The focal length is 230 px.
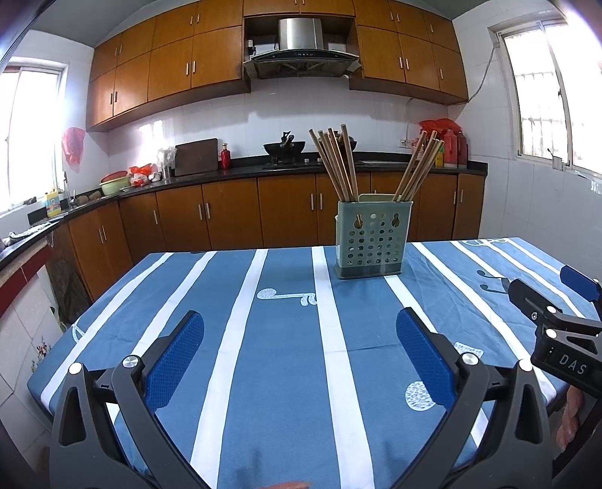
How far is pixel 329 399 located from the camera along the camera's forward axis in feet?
0.644

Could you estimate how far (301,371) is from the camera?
0.234 meters

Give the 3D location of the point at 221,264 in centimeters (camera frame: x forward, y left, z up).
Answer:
(49.7, 17.7, -4.5)

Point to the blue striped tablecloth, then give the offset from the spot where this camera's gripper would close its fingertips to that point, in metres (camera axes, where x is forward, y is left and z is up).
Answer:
[278, 357], offset (0.125, 0.025, -0.102)

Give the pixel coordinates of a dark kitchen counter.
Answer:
[233, 171]

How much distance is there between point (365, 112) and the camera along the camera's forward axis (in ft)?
6.049

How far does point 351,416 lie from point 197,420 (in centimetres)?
15.2

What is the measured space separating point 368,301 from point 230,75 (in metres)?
1.776

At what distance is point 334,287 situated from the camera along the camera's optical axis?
1.312ft

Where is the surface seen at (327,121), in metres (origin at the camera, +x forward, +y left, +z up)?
(1.861, -0.238, 1.092)

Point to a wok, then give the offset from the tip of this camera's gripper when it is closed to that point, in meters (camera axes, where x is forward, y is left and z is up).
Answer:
(284, 148), offset (1.413, 0.111, 0.714)

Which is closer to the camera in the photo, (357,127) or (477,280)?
(477,280)

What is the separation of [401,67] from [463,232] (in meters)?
1.528

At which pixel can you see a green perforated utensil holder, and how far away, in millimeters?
(371, 241), 400 millimeters

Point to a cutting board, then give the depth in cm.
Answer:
(196, 156), 181.9 cm

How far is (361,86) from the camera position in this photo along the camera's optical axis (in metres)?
1.657

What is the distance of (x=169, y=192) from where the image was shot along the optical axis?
1.421 metres

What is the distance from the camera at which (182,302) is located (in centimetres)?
36.1

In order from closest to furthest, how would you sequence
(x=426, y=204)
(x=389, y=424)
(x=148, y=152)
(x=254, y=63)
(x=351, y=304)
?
(x=389, y=424), (x=351, y=304), (x=254, y=63), (x=426, y=204), (x=148, y=152)

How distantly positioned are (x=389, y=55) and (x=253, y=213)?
1.708 metres

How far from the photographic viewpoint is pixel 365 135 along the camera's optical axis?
6.302 ft

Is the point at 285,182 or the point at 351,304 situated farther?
the point at 285,182
